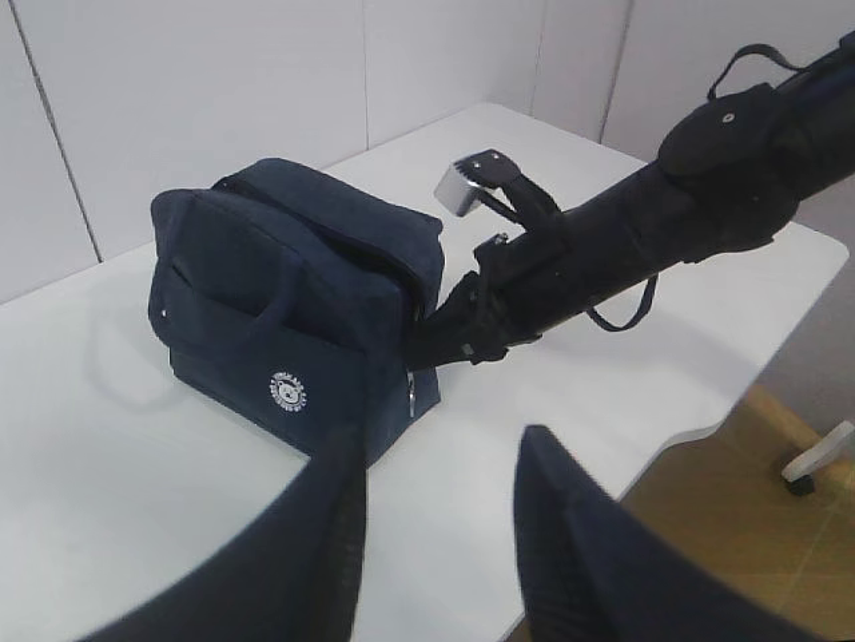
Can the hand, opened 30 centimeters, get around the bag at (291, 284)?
yes

